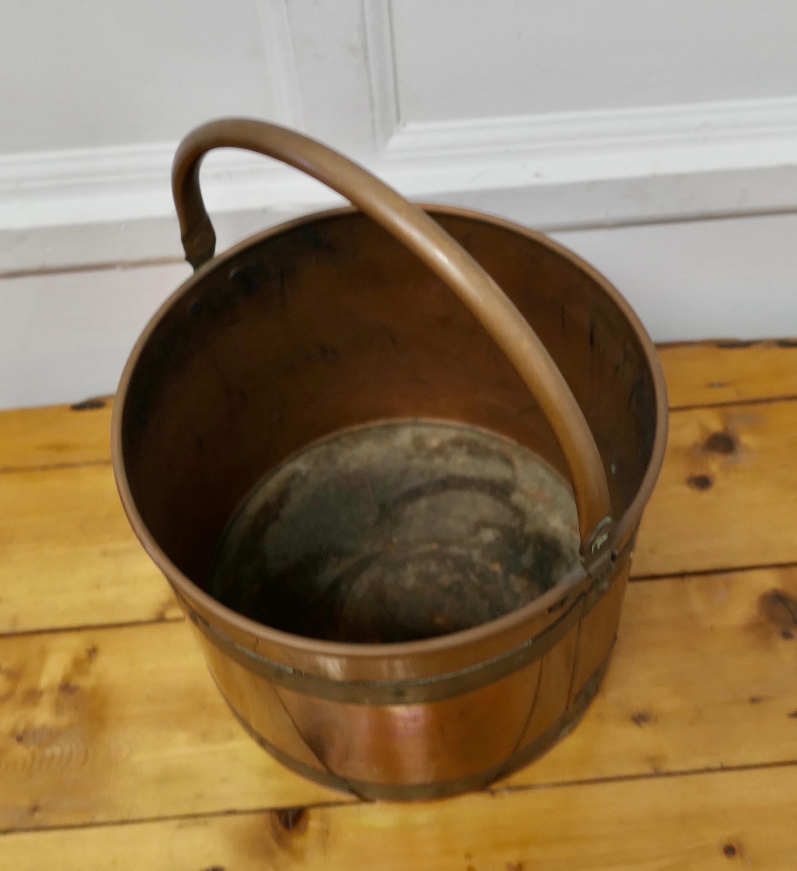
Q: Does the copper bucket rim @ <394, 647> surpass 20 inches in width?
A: No
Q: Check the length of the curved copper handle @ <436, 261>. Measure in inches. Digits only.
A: 11.1
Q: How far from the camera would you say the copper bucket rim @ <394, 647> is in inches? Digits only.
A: 24.0
